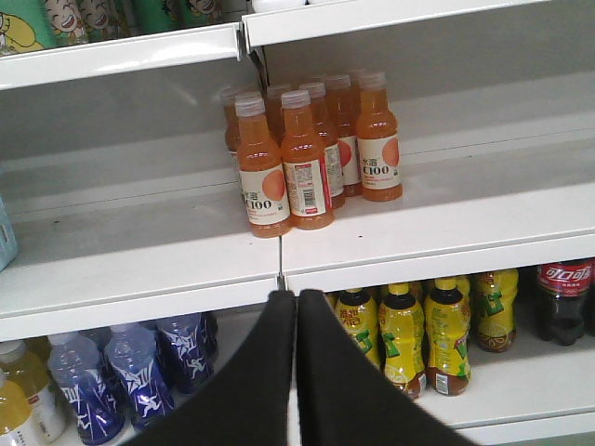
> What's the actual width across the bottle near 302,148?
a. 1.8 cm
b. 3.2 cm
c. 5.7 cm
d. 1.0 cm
c.
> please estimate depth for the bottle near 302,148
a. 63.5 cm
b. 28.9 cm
a.
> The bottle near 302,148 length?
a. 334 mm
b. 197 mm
b.
